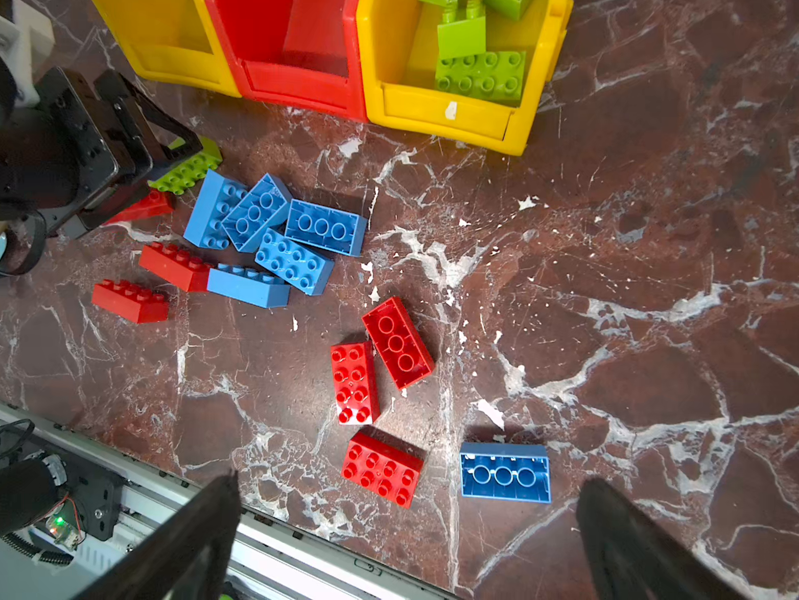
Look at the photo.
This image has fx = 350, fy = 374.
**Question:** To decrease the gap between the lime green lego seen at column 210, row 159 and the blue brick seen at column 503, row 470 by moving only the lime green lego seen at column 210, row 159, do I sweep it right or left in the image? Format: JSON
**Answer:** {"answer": "right"}

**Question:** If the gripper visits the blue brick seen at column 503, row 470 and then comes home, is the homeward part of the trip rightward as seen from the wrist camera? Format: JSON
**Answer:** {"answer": "no"}

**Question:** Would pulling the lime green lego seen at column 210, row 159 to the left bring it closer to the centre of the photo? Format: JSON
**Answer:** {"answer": "no"}

